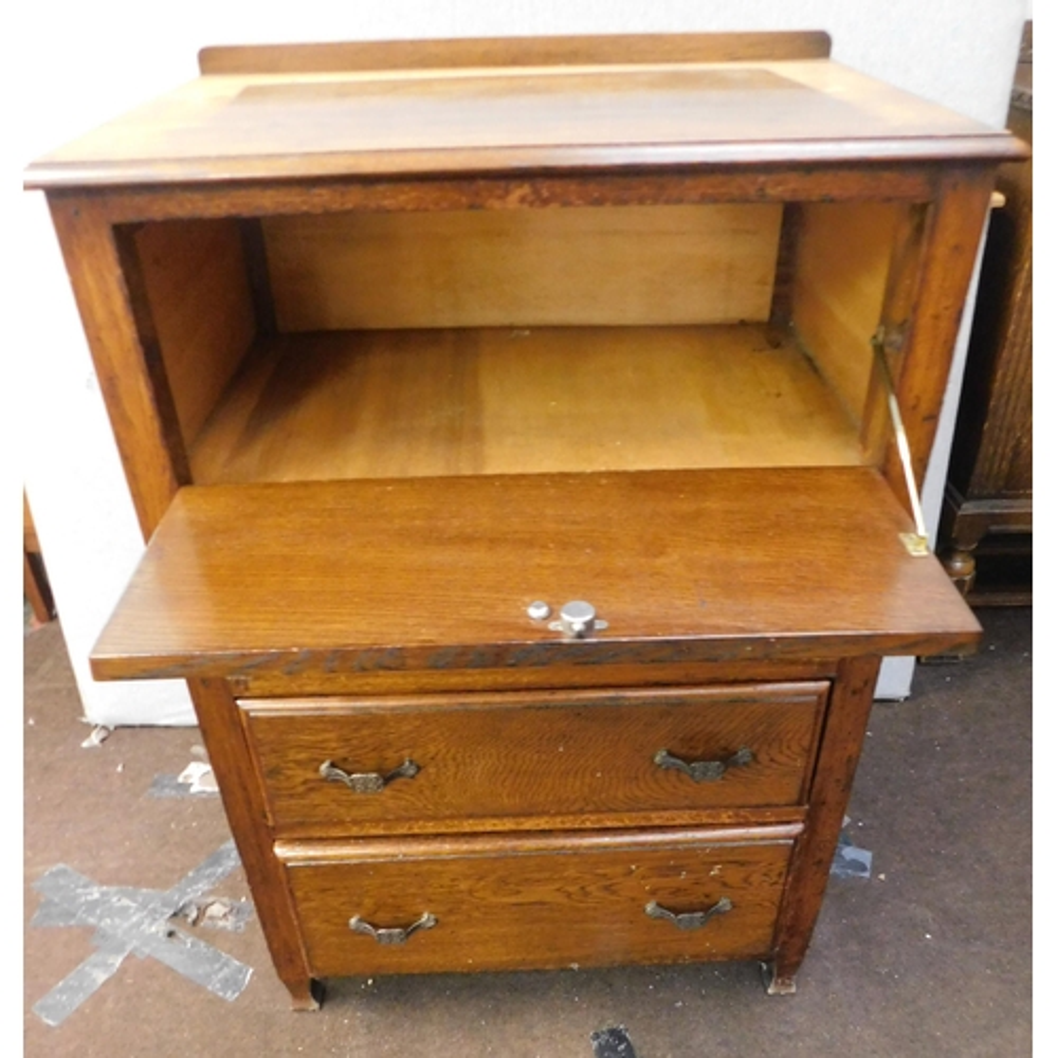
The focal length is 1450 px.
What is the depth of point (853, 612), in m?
1.337
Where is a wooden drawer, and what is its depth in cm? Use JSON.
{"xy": [534, 758], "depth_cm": 150.0}
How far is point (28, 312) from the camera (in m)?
1.853
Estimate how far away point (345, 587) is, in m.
1.377
